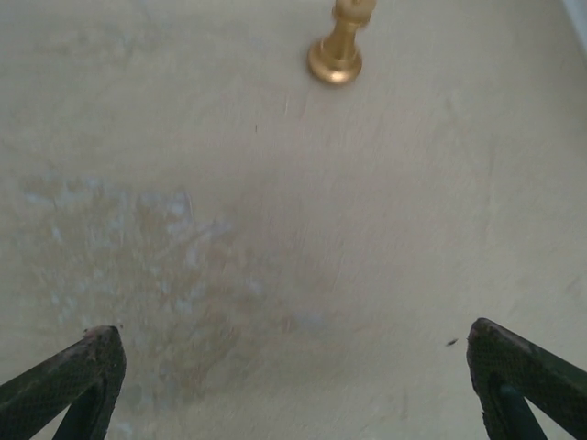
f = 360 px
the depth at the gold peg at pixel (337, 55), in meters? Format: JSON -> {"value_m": 0.179}
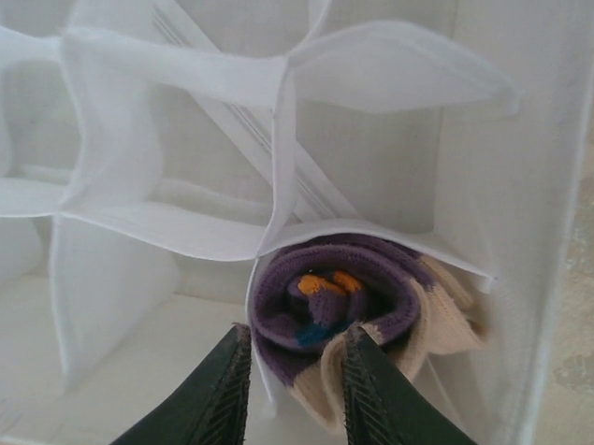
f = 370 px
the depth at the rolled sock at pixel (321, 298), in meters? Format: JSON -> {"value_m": 0.129}
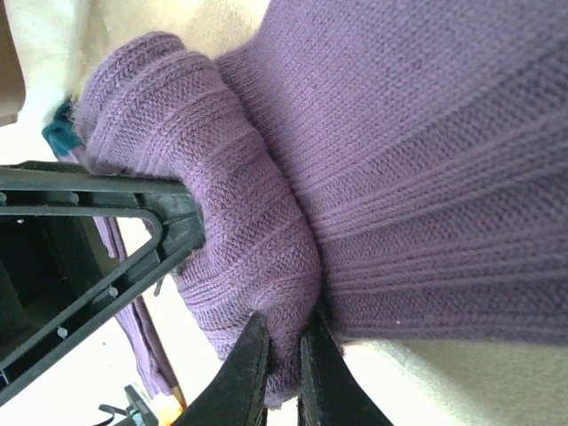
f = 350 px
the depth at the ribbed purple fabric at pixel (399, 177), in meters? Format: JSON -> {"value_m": 0.074}
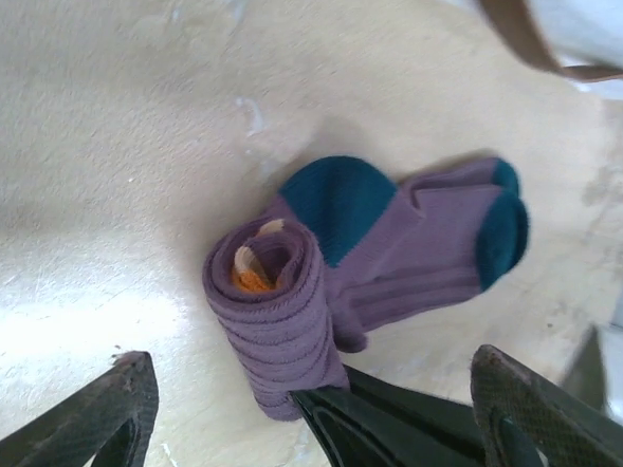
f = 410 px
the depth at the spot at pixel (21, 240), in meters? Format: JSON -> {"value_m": 0.118}
